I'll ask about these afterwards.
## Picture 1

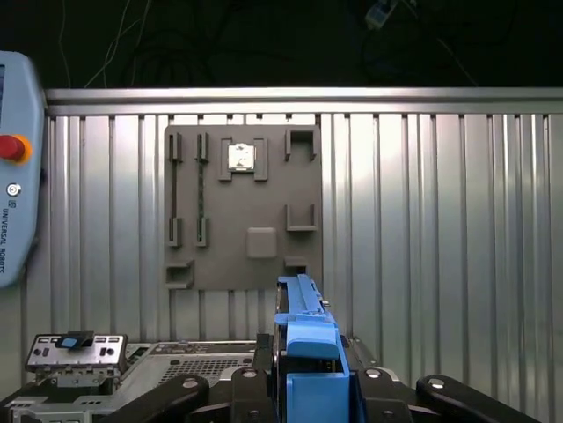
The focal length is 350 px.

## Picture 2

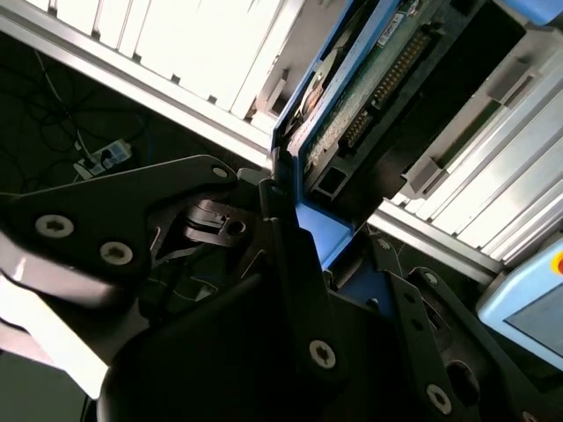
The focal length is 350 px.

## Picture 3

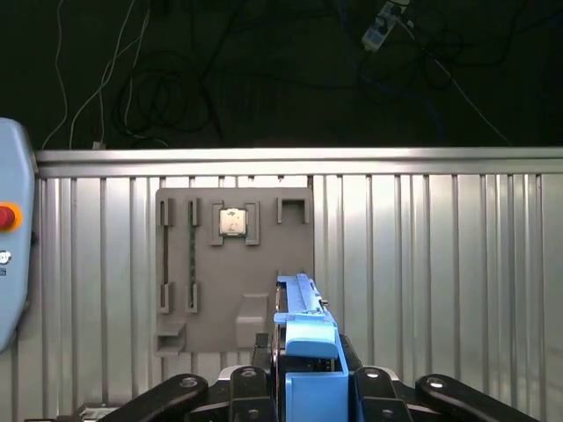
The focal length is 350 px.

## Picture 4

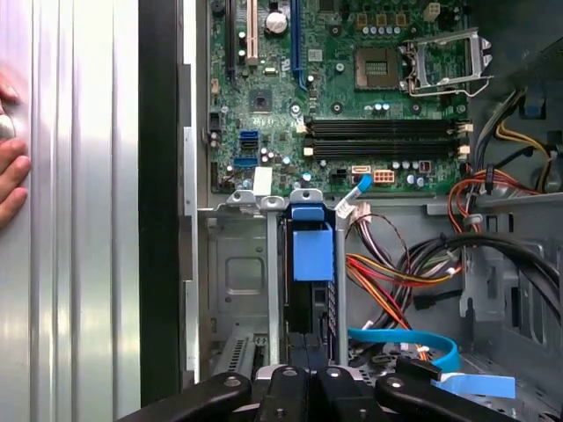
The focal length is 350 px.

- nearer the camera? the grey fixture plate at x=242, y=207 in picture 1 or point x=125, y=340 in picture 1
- Point x=125, y=340 in picture 1
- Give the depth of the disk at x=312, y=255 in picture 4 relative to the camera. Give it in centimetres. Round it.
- 18 centimeters
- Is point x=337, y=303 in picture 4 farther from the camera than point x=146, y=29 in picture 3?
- No
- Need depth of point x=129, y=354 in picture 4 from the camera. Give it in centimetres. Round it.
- 34 centimeters
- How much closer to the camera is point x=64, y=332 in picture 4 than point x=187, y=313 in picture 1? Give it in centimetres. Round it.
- 13 centimeters
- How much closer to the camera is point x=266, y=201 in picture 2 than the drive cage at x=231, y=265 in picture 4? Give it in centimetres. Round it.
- 23 centimeters
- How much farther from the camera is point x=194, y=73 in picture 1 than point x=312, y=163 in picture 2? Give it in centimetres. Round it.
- 116 centimeters
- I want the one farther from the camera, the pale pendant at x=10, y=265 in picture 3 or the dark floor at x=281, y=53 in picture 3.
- The dark floor
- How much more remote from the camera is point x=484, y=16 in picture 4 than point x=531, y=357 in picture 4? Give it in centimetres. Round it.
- 6 centimeters
